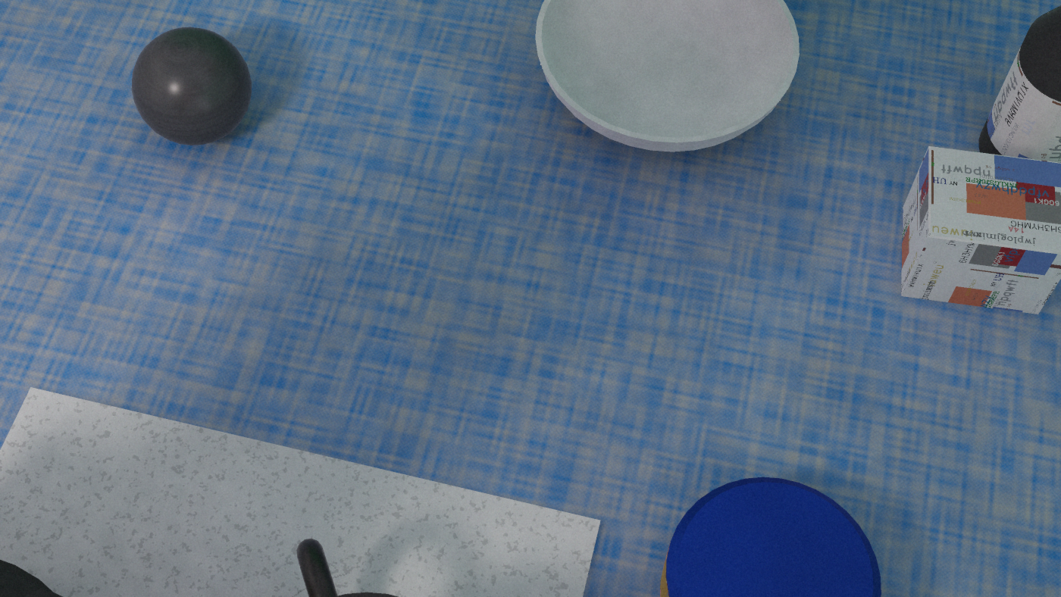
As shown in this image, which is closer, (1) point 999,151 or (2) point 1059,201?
(2) point 1059,201

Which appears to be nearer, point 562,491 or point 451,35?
point 562,491

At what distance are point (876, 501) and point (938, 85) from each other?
9.46 inches

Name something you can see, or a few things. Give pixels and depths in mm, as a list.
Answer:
- ball [191, 85]: 661 mm
- box [982, 230]: 624 mm

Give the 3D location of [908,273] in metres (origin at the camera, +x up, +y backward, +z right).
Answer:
(0.011, -0.656, 0.175)

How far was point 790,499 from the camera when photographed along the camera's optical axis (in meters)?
0.574

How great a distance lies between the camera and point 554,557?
594 mm

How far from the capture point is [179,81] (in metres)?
0.660

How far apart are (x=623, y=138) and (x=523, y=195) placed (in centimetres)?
5.7

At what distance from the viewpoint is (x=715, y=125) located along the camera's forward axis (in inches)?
27.87

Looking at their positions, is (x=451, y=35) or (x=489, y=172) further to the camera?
(x=451, y=35)

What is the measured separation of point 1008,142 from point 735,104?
0.133 metres

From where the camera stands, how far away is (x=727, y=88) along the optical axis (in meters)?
0.725

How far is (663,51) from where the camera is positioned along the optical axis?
737mm

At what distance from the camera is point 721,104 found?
0.719 metres

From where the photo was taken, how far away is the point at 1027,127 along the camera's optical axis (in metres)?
0.667

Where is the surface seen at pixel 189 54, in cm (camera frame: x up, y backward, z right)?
(11.4, -66.3, -16.0)

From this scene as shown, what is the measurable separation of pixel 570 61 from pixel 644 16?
0.176ft
